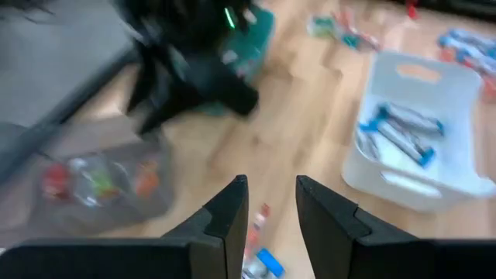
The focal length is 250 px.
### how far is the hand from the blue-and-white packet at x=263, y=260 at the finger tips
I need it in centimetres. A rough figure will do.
19 cm

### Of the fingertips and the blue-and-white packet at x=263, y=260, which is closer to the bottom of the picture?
The blue-and-white packet at x=263, y=260

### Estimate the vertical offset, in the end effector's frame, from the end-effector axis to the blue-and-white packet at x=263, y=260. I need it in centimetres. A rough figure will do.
16 cm down

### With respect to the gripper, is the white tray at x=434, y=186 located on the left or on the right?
Right

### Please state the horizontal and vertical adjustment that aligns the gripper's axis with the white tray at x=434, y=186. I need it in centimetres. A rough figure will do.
17 cm right, then 7 cm down

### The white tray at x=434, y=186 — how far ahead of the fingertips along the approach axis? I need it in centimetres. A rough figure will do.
12 cm

